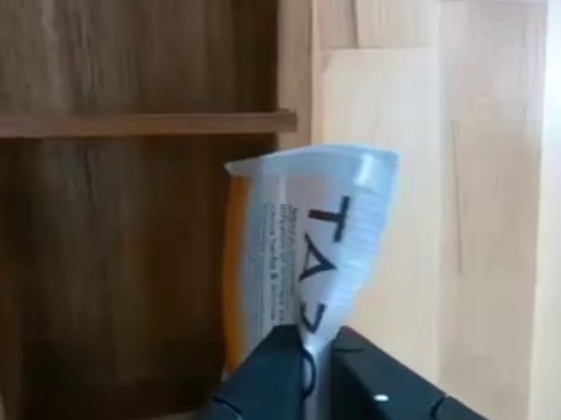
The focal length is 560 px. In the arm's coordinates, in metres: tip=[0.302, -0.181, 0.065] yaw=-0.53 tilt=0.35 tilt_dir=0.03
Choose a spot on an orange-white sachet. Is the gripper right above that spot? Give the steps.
Orange-white sachet: at (307, 247)
Spot straight below the gripper: (234, 280)
Gap right in the picture ≈ -0.005 m (measured parallel to the ground, though from here the point appears right of the landing spot)
Gap up in the picture ≈ 0.023 m
Picture right, in the arm's axes = (cos(yaw), sin(yaw)) = (cos(-0.53), sin(-0.53)) = (0.863, -0.506)
Picture up, in the arm's axes = (-sin(yaw), cos(yaw)) = (0.506, 0.863)
Move = gap right × picture right + gap up × picture up = -0.005 × (0.863, -0.506) + 0.023 × (0.506, 0.863) = (0.007, 0.022) m
Goal = tip + move = (0.302, -0.181) + (0.007, 0.022) = (0.309, -0.159) m
Distance to move = √(0.007² + 0.022²) = 0.023 m
Lined up (within 0.02 m)? 0.023 ≥ 0.02, so no
